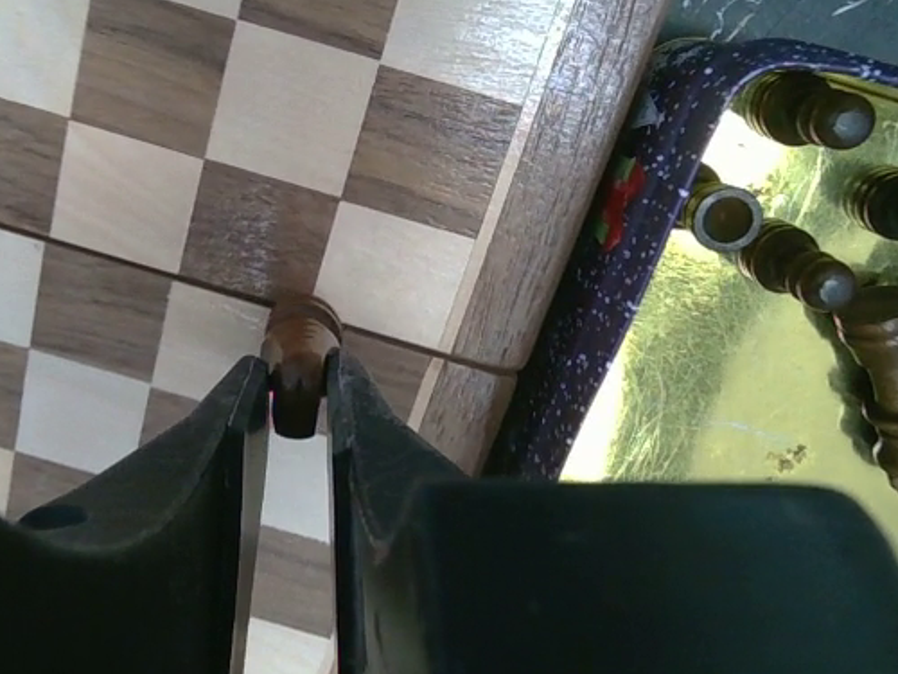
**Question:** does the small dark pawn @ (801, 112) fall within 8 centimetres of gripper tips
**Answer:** no

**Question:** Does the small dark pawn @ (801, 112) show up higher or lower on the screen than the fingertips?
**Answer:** higher

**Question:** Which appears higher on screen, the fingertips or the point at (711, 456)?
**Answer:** the fingertips

